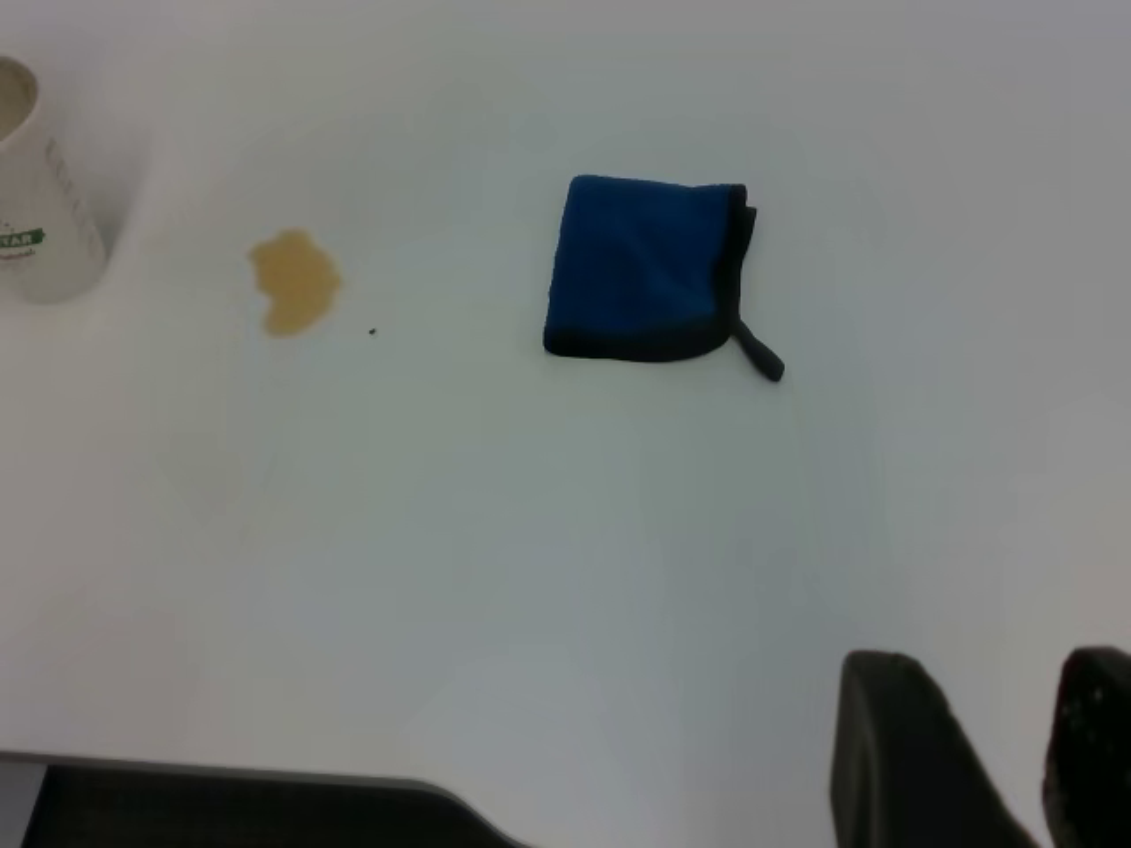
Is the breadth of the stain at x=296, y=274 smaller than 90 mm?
yes
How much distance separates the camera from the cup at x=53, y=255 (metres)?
0.585
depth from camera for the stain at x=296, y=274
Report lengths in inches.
24.3
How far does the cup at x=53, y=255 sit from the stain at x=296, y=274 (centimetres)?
12.6
